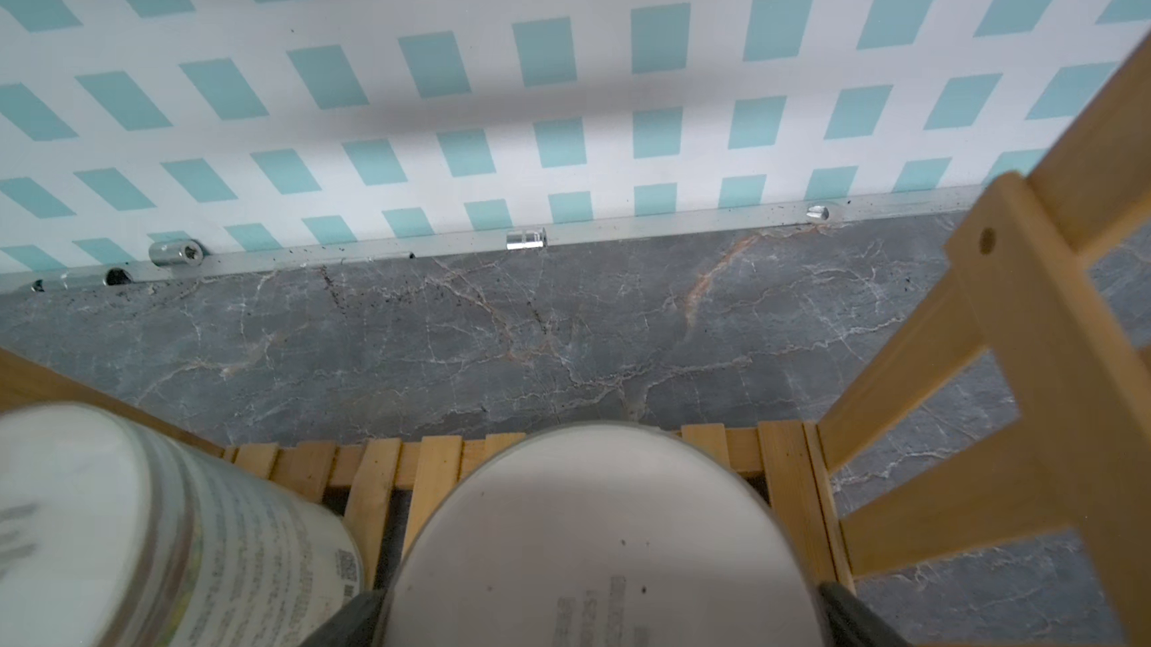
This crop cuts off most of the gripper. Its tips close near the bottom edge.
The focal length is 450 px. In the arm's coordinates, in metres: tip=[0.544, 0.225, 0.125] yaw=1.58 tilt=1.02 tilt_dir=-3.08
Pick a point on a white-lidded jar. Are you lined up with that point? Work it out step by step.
White-lidded jar: pixel (155, 572)
Spot straight below the gripper: (600, 625)
Gap right in the picture ≈ -0.104 m
Gap up in the picture ≈ 0.010 m
Picture right, in the arm's axes = (cos(yaw), sin(yaw)) = (cos(1.58), sin(1.58)) = (-0.009, 1.000)
Picture up, in the arm's axes = (-sin(yaw), cos(yaw)) = (-1.000, -0.009)
Move = gap right × picture right + gap up × picture up = -0.104 × (-0.009, 1.000) + 0.010 × (-1.000, -0.009) = (-0.009, -0.104) m
New position = tip + move = (0.544, 0.225) + (-0.009, -0.104) = (0.535, 0.121) m
Distance to move = √((-0.009)² + (-0.104)²) = 0.104 m
Lined up (within 0.02 m)? 0.104 ≥ 0.02, so no
